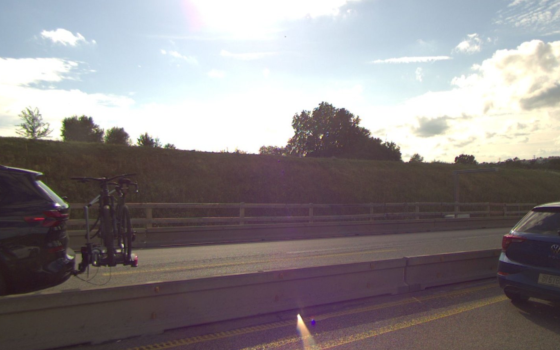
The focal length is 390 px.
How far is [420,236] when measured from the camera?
41.3ft

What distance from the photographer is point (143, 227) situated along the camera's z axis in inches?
193

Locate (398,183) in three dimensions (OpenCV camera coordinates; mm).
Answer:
(21182, 1429, 68620)

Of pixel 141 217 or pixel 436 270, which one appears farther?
pixel 436 270

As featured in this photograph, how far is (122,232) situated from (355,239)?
8.66 m

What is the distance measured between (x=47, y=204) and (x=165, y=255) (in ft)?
4.86

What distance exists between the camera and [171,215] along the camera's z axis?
5203 millimetres

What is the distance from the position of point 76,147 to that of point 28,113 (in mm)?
16669

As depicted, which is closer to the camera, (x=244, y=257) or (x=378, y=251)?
(x=244, y=257)

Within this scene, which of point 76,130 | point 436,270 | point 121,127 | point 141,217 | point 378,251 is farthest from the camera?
point 121,127

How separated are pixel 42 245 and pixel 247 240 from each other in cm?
760

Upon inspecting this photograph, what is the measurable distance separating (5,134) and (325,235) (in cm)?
4519

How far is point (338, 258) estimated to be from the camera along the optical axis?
8374 mm

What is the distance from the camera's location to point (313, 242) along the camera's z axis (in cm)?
1114

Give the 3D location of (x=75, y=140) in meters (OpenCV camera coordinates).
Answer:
(-24.69, -3.94, 47.40)

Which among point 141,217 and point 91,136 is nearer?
point 141,217

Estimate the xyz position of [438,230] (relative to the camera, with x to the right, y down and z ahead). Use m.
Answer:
(6.49, 2.16, 15.51)

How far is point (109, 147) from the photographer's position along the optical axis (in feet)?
159

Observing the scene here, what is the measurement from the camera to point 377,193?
6119 cm

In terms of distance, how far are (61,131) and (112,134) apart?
23.6 ft

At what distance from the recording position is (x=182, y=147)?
5514 centimetres

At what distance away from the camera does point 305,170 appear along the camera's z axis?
60.3 metres

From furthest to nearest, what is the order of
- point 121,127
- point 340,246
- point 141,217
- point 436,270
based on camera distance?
point 121,127 > point 340,246 > point 436,270 > point 141,217
